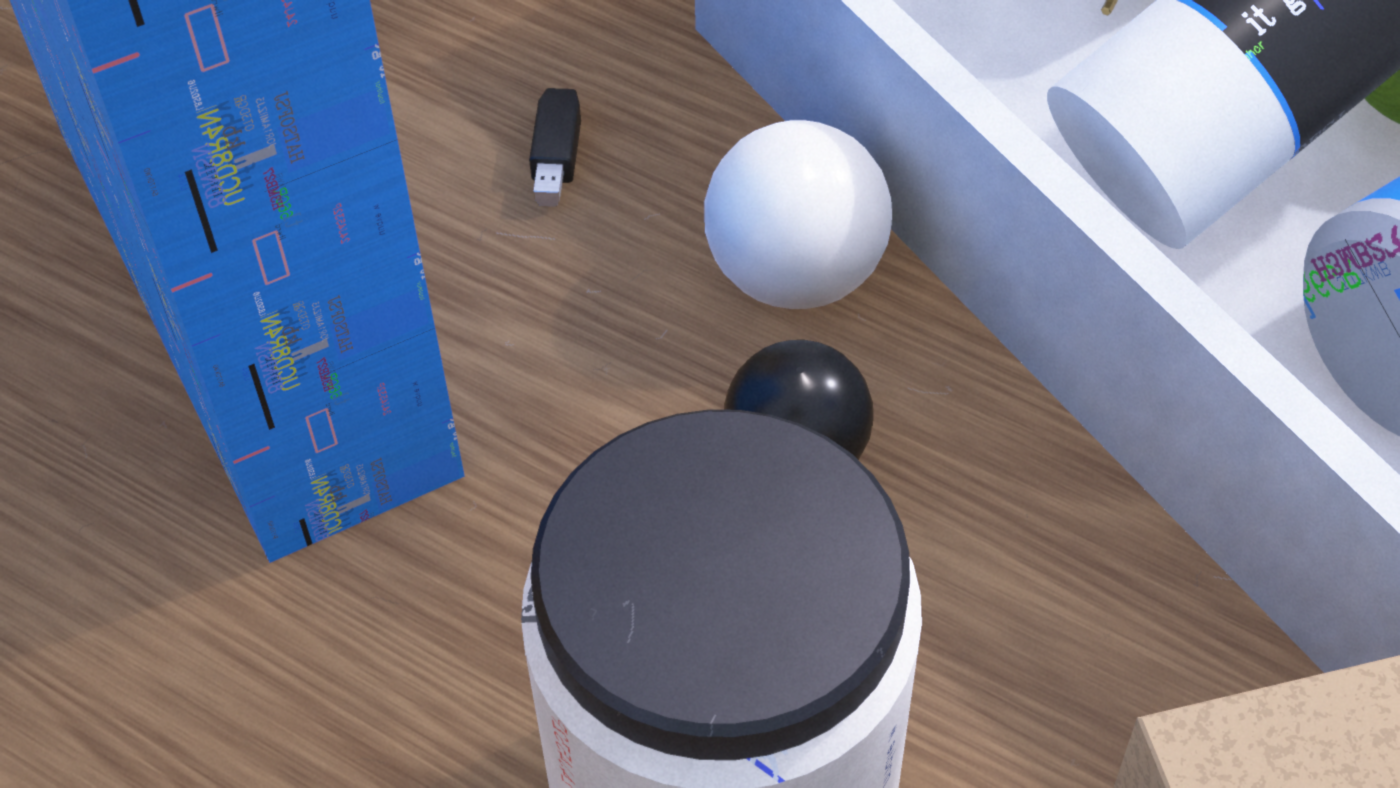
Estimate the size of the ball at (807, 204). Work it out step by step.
Physical span ≈ 5.5 cm
Endpoints: (732, 281), (864, 148)
Span in the image = sqrt((864 - 732)^2 + (281 - 148)^2) = 187 px
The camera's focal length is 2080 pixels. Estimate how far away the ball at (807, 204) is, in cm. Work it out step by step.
Depth = focal length * physical span / span in the image = 2080 * 5.5 / 187 = 61.2 cm
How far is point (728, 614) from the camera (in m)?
0.44
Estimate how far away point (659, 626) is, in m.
0.44
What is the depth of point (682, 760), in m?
0.44
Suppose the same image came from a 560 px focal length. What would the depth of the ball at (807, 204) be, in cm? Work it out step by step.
Depth = focal length * physical span / span in the image = 560 * 5.5 / 187 = 16.5 cm
